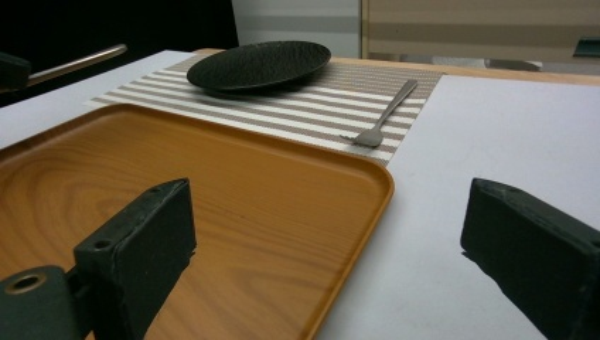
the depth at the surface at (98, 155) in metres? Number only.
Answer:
0.307
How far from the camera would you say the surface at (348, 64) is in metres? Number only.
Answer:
0.456
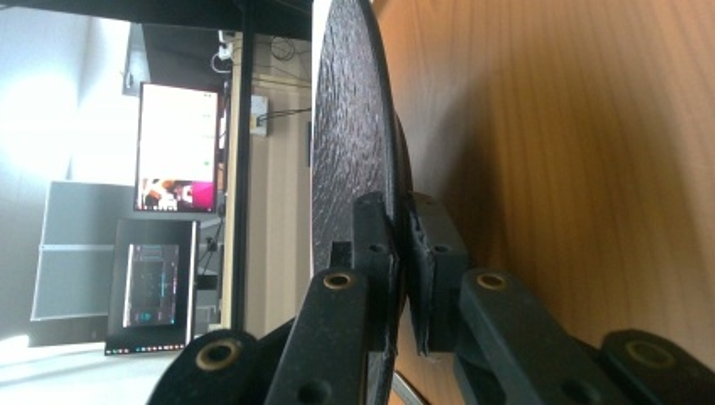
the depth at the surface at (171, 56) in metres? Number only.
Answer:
1.807
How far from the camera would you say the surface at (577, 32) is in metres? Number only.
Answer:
0.126
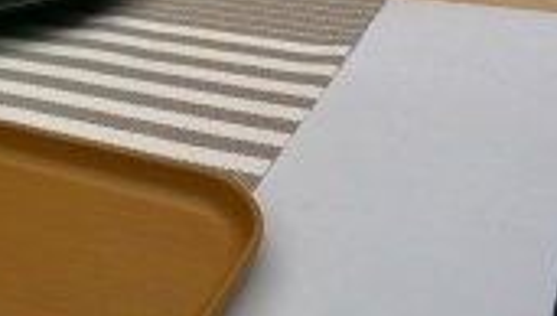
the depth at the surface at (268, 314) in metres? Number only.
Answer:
0.209
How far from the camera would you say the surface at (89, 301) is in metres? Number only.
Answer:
0.206
